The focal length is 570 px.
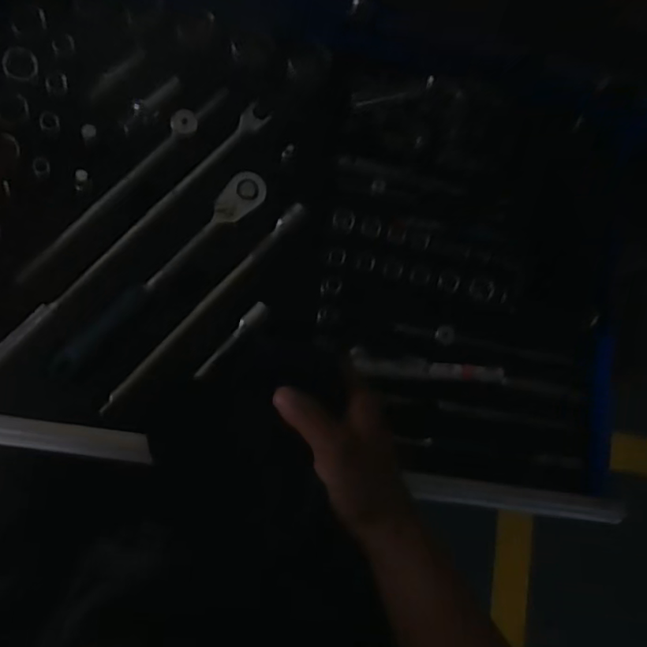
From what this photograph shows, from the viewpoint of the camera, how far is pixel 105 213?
1.562 ft

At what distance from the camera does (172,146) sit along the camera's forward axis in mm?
506

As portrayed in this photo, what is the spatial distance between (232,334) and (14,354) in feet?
0.57

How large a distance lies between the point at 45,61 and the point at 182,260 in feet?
0.62

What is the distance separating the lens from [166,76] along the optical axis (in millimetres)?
514

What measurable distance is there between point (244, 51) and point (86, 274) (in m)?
0.24

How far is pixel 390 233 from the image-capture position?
0.54 m

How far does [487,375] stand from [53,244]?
1.288 ft

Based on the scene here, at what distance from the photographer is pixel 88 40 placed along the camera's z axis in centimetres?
49.7

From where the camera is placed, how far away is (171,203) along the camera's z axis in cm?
49.5

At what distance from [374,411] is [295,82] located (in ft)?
1.04

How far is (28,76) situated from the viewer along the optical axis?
0.47 m

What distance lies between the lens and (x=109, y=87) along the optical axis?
1.629 ft

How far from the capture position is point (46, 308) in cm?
44.2

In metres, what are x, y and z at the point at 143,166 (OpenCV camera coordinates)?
(-0.155, -0.130, 0.494)

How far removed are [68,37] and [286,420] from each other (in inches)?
14.46

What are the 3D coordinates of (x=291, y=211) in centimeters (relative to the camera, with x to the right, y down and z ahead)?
(-3.1, -9.5, 52.2)

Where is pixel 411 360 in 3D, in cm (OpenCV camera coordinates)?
(7.6, 3.6, 51.2)
